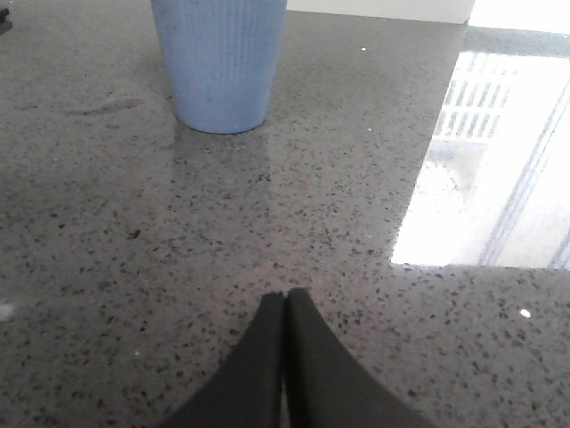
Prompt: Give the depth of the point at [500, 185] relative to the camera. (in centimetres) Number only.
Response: 24.4

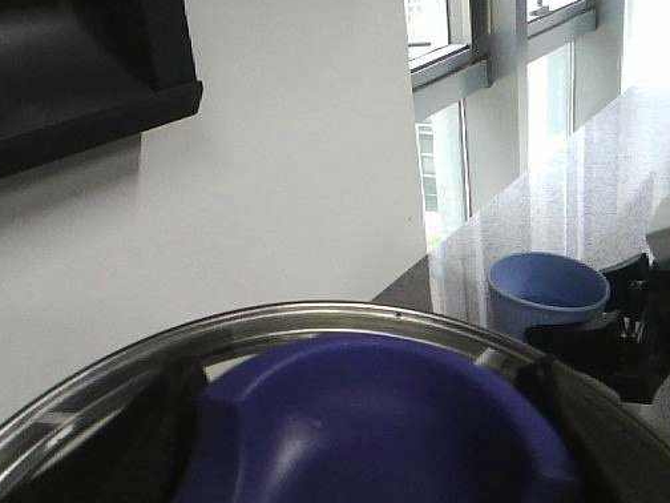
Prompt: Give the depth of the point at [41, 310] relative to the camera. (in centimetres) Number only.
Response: 46.5

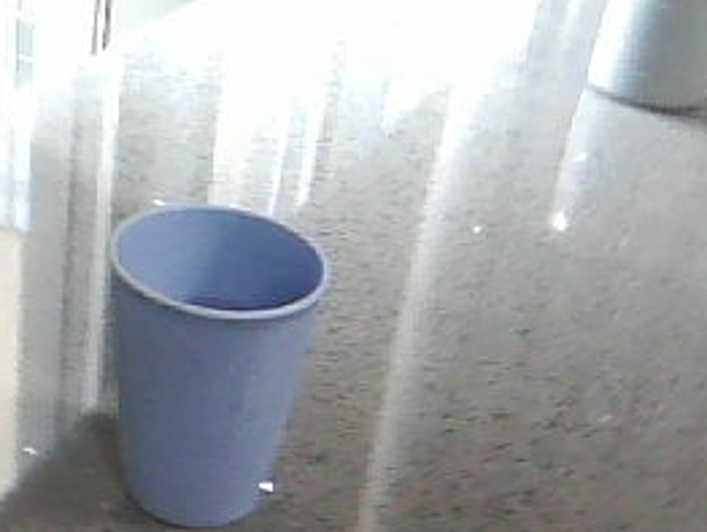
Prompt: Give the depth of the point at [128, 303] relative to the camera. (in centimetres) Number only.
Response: 47.1

